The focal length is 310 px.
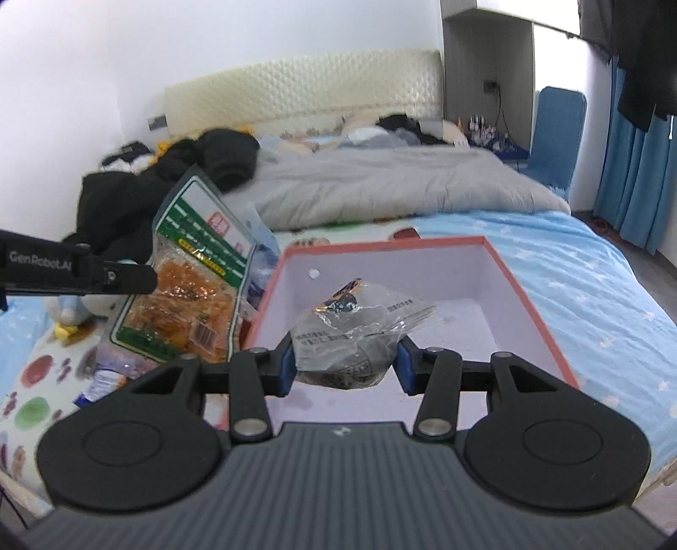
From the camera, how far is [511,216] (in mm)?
688

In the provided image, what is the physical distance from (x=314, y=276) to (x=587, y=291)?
1.653ft

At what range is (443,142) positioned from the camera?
132.0 cm

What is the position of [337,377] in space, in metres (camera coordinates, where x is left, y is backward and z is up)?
(0.002, -0.114, -0.043)

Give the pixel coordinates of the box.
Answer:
(509, 303)

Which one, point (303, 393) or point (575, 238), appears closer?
point (303, 393)

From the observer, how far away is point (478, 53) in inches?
60.58

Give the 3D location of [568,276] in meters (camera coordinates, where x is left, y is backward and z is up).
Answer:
(-0.440, -0.497, -0.025)

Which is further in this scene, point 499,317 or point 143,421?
point 499,317

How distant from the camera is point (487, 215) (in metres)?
0.705

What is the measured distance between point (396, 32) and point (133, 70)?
1.833m

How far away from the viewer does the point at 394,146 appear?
117.6 centimetres

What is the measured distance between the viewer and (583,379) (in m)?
0.306

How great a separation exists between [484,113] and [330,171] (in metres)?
1.501

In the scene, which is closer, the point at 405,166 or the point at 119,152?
the point at 405,166

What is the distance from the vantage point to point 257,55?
160.9 centimetres

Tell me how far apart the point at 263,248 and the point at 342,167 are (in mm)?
484

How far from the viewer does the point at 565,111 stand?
3.720ft
